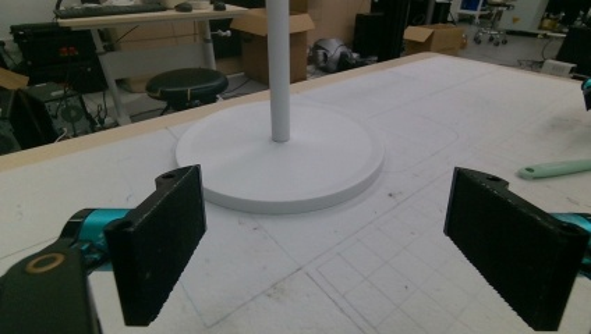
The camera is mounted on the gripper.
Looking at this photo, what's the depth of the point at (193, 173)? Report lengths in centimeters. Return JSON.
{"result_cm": 9.7}
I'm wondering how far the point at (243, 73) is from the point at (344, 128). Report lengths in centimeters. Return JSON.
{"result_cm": 249.6}
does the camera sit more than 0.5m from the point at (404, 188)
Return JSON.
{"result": false}
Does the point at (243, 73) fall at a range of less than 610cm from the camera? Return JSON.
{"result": true}
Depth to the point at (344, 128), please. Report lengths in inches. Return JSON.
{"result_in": 13.5}
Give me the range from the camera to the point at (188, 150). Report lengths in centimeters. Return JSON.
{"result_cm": 29.9}
